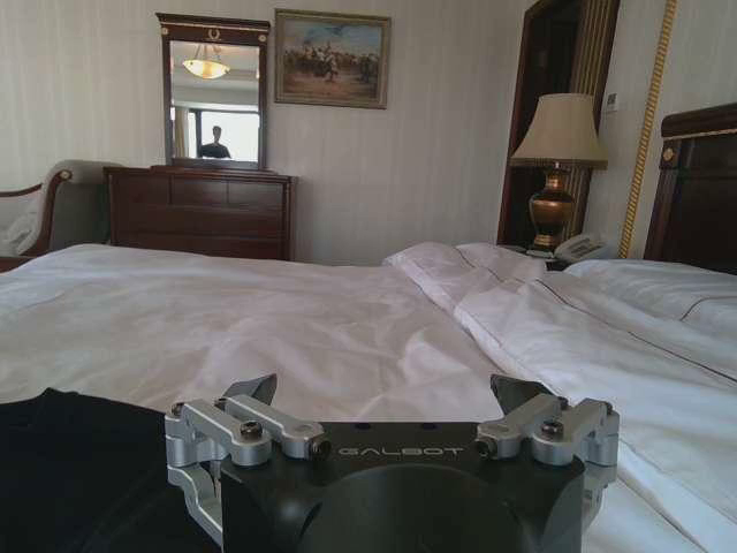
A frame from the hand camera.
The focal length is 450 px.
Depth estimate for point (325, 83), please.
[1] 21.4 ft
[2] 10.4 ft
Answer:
[2] 10.4 ft
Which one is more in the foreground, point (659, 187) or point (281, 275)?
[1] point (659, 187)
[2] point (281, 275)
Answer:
[2] point (281, 275)
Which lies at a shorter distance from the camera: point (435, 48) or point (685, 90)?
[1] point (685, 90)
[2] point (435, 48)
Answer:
[1] point (685, 90)
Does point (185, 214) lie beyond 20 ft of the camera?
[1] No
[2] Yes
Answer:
[1] No
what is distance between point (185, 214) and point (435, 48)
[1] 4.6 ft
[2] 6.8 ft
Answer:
[2] 6.8 ft
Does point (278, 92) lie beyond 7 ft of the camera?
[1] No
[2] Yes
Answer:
[2] Yes
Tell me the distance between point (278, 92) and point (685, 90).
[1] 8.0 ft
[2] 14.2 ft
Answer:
[1] 8.0 ft
